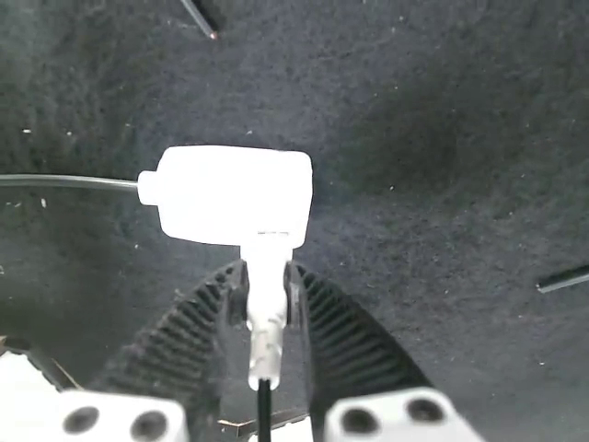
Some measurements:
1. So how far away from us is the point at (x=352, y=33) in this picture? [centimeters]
Close to 11.2 cm.
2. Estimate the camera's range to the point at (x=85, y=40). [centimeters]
Depth: 11.5 cm.
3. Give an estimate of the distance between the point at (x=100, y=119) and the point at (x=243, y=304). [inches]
2.8 in or so.
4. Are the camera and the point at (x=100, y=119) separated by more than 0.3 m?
no
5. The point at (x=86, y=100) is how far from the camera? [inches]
That's 5.0 in.
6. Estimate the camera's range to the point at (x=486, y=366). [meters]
Depth: 0.217 m.
